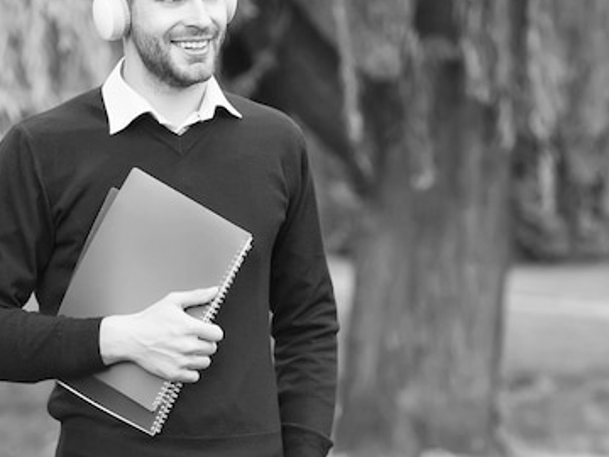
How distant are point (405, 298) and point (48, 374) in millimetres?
4848

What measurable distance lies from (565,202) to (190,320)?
37.6 ft

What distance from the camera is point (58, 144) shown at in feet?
7.08

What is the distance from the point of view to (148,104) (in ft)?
7.21

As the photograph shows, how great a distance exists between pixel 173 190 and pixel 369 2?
426 centimetres

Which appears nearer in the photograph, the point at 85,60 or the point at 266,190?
the point at 266,190

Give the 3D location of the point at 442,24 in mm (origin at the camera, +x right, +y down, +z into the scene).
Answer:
(616, -911, 6426)

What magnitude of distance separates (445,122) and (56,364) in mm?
4777

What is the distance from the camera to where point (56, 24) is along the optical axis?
468cm

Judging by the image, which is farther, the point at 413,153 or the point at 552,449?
the point at 552,449

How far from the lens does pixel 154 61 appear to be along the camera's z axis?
85.3 inches

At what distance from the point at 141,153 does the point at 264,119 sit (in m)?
0.23

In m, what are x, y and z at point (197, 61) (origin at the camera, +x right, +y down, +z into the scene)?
(-0.16, -0.25, 2.16)

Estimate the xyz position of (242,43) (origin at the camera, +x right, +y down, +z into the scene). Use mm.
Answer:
(-281, -843, 6517)

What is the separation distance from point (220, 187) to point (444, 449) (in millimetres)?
4829

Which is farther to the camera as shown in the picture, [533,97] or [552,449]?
[552,449]

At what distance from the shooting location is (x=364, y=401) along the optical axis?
697cm

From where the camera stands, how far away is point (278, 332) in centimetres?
241

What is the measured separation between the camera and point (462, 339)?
686cm

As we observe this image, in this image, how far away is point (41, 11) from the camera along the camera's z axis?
4.61 meters

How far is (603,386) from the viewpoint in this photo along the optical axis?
10.1 meters

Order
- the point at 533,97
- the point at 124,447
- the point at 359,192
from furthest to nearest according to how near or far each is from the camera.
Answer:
the point at 359,192 → the point at 533,97 → the point at 124,447

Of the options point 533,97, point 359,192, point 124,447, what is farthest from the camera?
point 359,192
